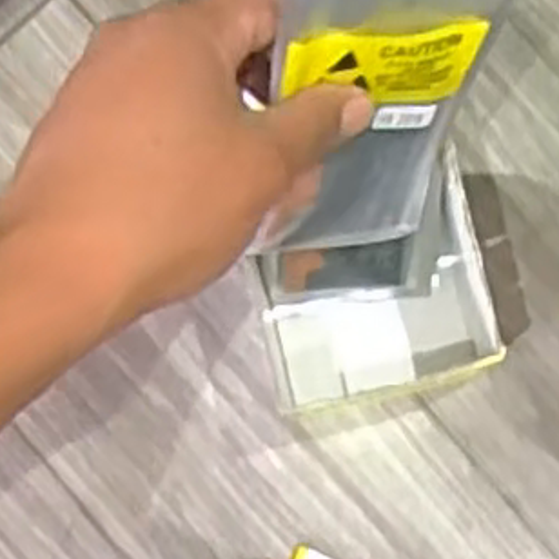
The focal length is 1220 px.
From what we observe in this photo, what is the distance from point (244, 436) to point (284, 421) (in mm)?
20

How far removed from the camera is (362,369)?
0.562 metres

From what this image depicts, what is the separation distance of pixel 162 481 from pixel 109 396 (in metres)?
0.047

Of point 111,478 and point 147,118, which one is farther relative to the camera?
point 111,478

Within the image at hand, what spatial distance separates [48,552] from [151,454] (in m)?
0.066

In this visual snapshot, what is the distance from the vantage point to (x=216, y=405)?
570mm

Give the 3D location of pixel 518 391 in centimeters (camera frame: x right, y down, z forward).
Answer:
(11.1, 5.2, 56.0)

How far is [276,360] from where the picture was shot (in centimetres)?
56.6

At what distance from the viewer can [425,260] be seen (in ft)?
1.833

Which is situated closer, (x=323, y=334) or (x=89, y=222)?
(x=89, y=222)

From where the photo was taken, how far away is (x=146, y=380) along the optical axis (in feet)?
1.877

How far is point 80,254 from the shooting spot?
33.2 centimetres

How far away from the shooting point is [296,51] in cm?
40.1

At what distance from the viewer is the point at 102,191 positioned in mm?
340

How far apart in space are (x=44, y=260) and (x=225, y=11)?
0.351 ft

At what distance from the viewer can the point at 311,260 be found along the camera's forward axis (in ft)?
1.783

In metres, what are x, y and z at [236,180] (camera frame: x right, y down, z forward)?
(-0.012, -0.029, 0.364)

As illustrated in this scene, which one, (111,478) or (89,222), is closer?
(89,222)

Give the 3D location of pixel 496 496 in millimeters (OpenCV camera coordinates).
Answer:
(101, 101, 554)

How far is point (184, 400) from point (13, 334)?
25.6cm

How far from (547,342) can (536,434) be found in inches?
1.72
